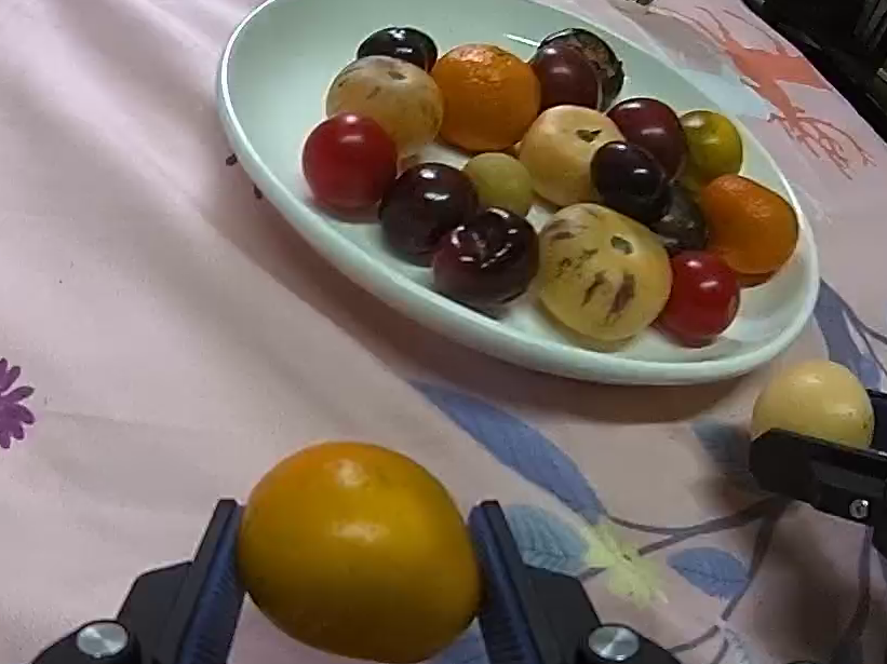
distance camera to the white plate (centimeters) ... 26
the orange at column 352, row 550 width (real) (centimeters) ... 4
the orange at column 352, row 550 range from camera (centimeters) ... 10
